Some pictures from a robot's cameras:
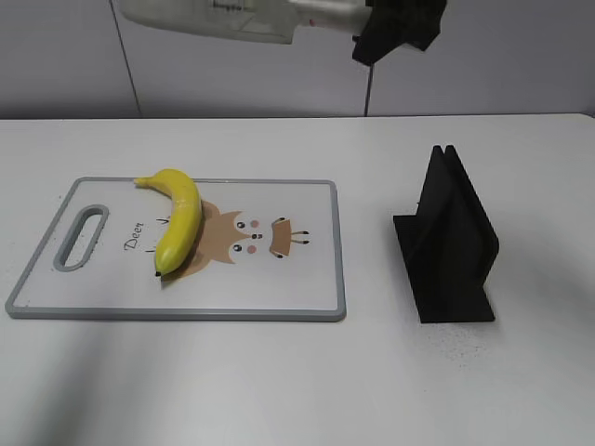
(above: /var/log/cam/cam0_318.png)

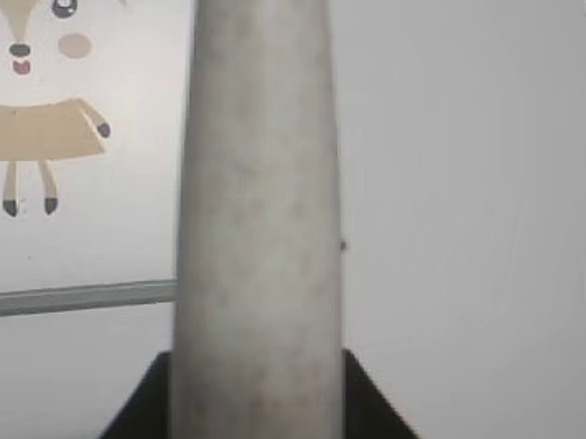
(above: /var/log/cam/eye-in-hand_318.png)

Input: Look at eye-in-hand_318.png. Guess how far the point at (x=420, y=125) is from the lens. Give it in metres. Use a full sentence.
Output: The point at (x=420, y=125) is at a depth of 0.389 meters.
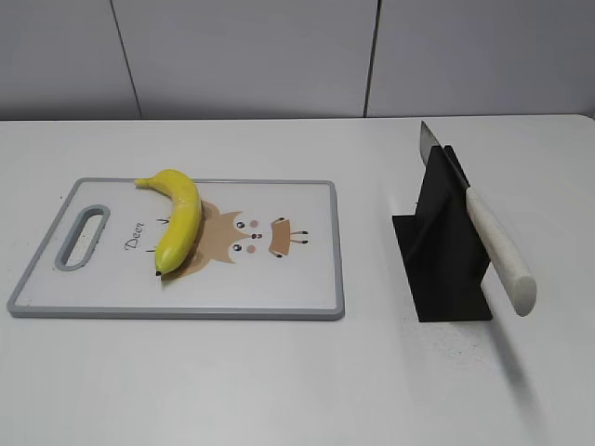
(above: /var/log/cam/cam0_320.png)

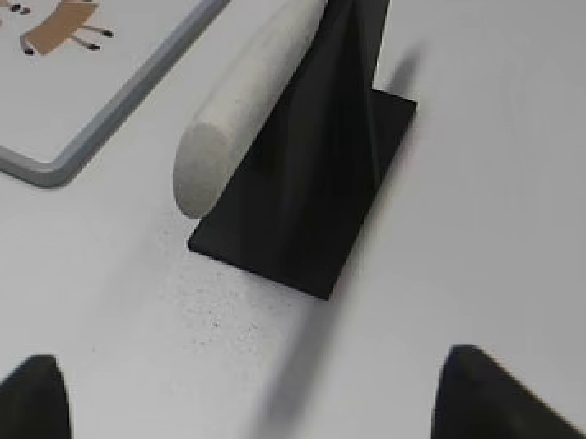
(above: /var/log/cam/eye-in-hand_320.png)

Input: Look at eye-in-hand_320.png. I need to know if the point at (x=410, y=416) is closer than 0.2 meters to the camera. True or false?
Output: false
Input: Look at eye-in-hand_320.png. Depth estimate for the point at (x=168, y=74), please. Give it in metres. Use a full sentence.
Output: The point at (x=168, y=74) has a depth from the camera of 0.502 meters.
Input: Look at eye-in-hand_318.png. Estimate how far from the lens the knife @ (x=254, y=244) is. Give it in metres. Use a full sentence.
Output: Judging by eye, the knife @ (x=254, y=244) is 0.083 meters from the camera.
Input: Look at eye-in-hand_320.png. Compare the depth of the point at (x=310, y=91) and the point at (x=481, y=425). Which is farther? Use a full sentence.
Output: Measured from the camera, the farther of the point at (x=310, y=91) and the point at (x=481, y=425) is the point at (x=310, y=91).
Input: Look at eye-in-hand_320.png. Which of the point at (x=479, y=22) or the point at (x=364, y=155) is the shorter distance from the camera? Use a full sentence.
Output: From the camera's viewpoint, the closer of the point at (x=479, y=22) and the point at (x=364, y=155) is the point at (x=364, y=155).
